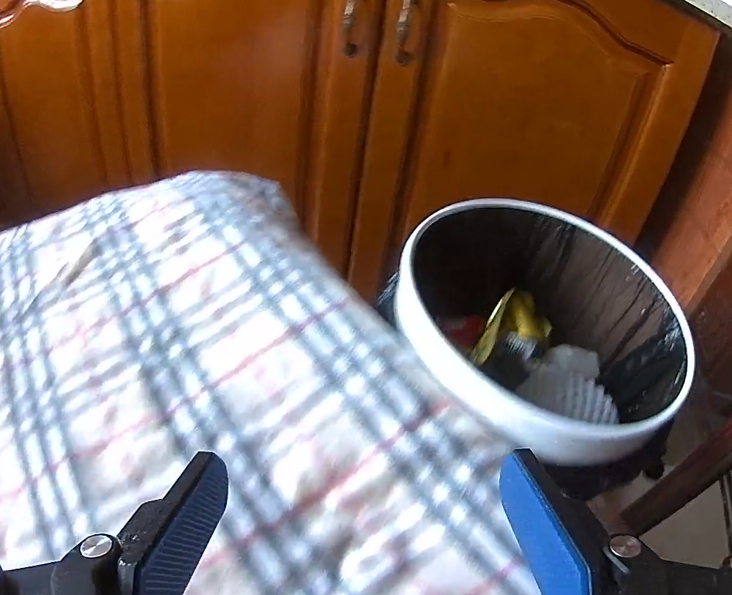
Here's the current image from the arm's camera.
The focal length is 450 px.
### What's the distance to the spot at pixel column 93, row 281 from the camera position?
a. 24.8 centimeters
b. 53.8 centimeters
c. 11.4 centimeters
a. 24.8 centimeters

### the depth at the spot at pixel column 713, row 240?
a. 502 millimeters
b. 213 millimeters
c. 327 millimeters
a. 502 millimeters

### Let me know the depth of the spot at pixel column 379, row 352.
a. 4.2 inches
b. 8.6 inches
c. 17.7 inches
b. 8.6 inches

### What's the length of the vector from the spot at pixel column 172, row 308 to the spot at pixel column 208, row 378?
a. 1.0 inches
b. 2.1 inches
b. 2.1 inches

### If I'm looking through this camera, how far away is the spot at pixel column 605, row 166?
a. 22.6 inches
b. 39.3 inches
a. 22.6 inches

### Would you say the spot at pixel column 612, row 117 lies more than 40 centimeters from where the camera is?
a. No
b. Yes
b. Yes

